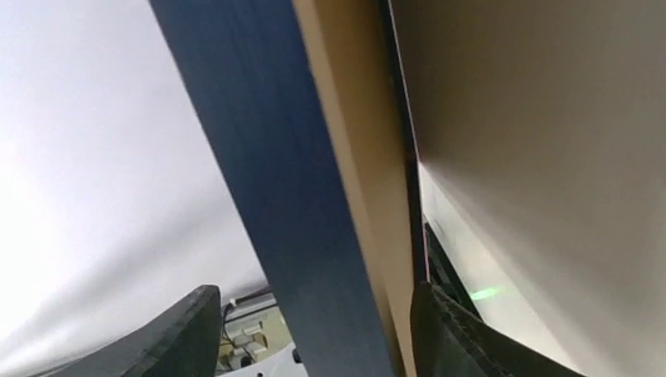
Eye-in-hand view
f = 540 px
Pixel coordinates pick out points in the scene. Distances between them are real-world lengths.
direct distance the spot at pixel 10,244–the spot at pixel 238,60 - 696 millimetres
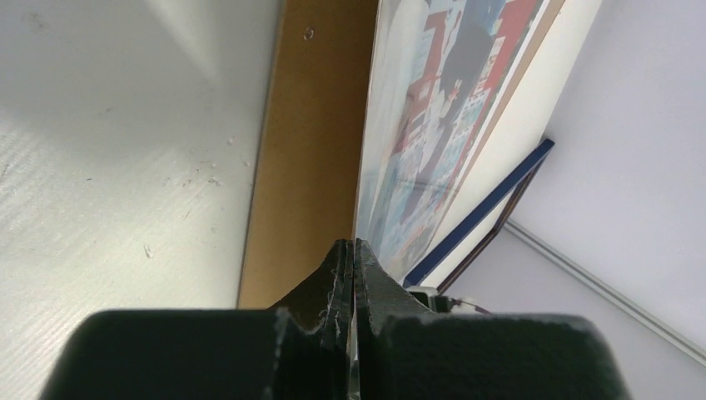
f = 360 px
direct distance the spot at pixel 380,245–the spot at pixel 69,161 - 258 millimetres
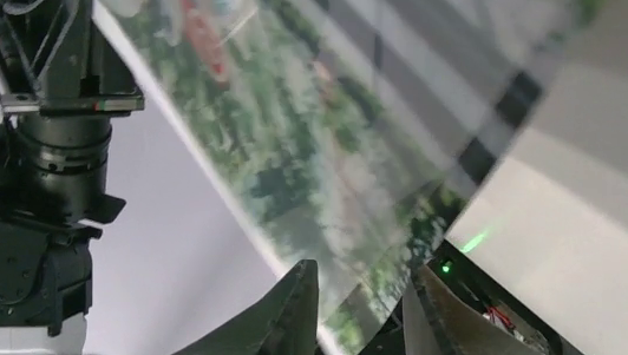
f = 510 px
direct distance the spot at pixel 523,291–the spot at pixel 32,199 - 349 millimetres
